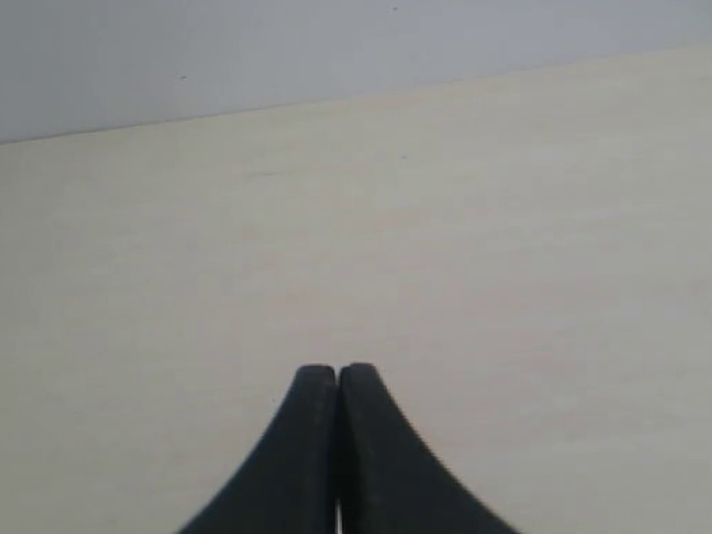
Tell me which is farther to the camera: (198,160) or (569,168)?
(198,160)

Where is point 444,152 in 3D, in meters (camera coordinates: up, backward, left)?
(0.094, -0.560, -0.072)

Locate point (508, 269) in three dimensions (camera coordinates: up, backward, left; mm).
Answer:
(-1, -429, -94)

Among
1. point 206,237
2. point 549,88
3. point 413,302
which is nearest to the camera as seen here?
point 413,302

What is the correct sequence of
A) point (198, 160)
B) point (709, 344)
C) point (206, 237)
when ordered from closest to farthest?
point (709, 344)
point (206, 237)
point (198, 160)

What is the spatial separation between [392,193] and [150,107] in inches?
11.64

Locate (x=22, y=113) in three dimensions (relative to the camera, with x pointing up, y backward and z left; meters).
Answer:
(0.151, -0.660, 0.328)

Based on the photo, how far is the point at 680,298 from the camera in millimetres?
393

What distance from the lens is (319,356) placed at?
38.3 cm

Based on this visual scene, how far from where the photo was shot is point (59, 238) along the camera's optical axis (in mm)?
512

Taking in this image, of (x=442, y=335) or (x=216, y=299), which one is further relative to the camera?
(x=216, y=299)

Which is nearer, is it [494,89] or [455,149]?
[455,149]

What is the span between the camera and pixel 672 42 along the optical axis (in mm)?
669

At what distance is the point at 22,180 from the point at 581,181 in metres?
0.470

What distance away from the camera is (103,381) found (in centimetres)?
38.5

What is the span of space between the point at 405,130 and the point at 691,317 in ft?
0.978

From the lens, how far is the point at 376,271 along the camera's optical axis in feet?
1.442

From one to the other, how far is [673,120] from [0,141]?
622 mm

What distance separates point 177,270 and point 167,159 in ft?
0.581

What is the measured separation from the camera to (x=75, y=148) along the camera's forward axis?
644 millimetres

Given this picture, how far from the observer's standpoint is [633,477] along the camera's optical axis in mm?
307

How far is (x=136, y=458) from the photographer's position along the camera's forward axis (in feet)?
1.117

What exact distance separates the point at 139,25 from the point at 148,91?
6.4cm
